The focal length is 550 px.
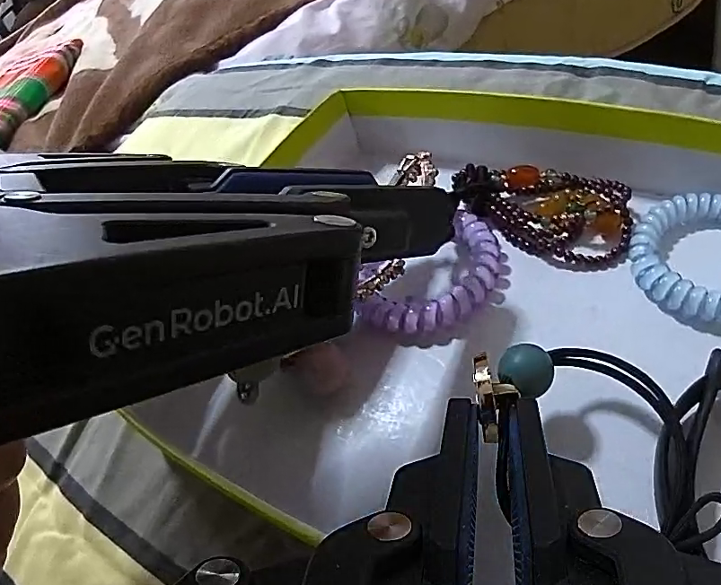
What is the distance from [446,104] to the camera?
19.6 cm

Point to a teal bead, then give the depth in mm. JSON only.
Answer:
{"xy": [525, 368], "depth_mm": 124}

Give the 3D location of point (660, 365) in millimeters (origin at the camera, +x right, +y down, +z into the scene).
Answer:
(80, 21, 133)

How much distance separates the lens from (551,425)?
13.4 cm

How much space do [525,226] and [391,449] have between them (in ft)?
0.271

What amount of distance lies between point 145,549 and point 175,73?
0.487 m

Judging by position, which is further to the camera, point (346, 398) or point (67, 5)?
point (67, 5)

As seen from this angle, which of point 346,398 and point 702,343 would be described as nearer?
point 702,343

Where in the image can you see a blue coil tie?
(715, 250)

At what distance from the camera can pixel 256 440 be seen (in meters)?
0.162

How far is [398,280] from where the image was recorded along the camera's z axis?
0.180 metres

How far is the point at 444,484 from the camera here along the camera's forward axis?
0.287 ft

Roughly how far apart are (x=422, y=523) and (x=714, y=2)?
39.39 inches

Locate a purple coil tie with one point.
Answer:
[440, 294]

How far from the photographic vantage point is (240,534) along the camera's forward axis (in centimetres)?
14.6

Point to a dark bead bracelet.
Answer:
[553,214]

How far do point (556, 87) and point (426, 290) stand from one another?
0.126 metres

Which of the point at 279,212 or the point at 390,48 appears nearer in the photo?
the point at 279,212

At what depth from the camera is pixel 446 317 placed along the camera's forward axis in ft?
0.530

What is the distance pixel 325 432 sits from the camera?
156 mm

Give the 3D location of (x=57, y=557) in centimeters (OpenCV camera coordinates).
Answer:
(-11.4, 9.2, 16.0)
